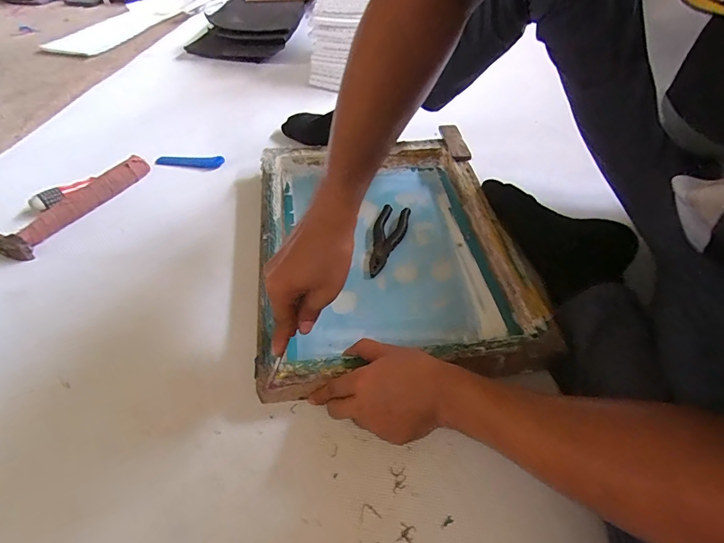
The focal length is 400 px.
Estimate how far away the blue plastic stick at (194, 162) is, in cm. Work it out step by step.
Opposite edges: (154, 163), (224, 162)
Physical size ≈ 13.6 cm
Size in pixels = √((224 - 154)² + (163 - 162)²) = 70 px
Distance from the camera = focal length · physical size / size in pixels = 400 · 13.6 / 70 = 77.7 cm
